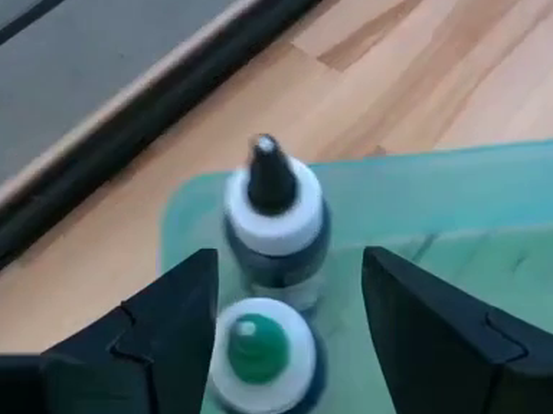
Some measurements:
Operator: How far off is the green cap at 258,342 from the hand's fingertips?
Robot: 1.8 cm
